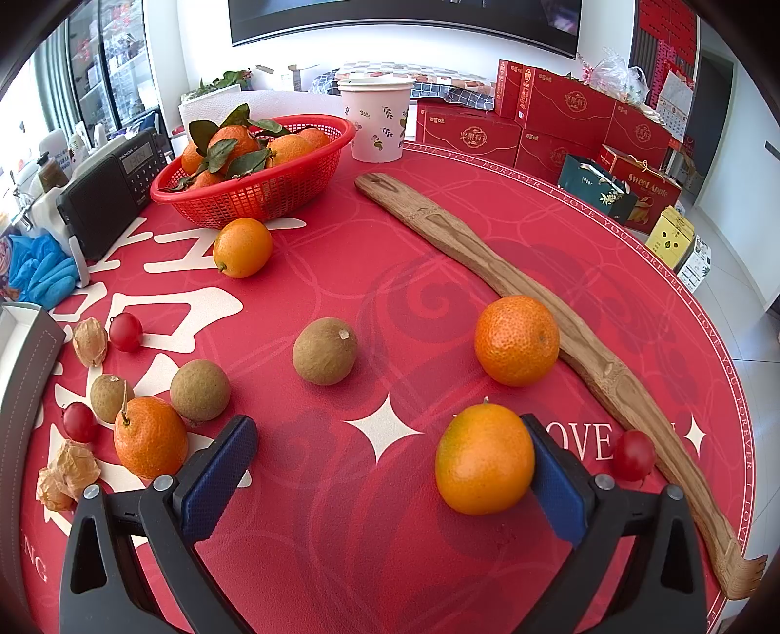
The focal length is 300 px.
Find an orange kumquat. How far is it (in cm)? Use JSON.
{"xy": [484, 459], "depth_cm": 7.8}
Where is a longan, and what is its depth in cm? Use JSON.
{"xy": [324, 351], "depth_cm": 11.1}
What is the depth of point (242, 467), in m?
0.092
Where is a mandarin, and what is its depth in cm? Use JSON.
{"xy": [150, 437], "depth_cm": 8.1}
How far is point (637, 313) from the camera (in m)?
0.148
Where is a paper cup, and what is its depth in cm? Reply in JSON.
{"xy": [376, 120], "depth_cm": 21.4}
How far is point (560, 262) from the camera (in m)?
0.172
